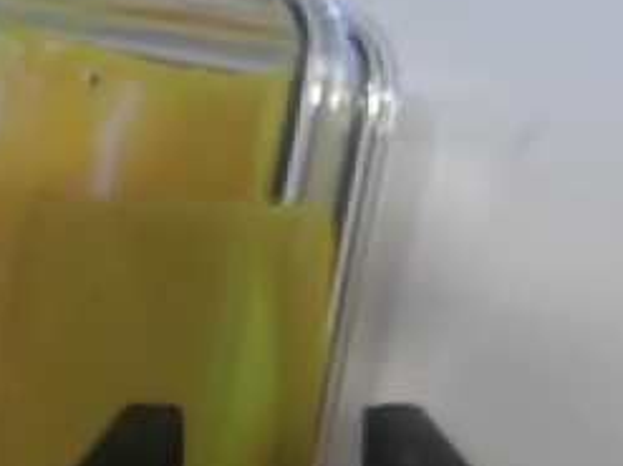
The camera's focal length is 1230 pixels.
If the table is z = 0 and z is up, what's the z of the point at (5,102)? Its height is 3.6 cm.
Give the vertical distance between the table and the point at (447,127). It's 0.0 cm up.
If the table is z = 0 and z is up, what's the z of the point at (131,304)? Its height is 5.7 cm.
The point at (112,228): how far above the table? Its height is 5.2 cm.
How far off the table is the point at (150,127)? Its height is 4.1 cm.
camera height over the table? The camera is at 19.1 cm.
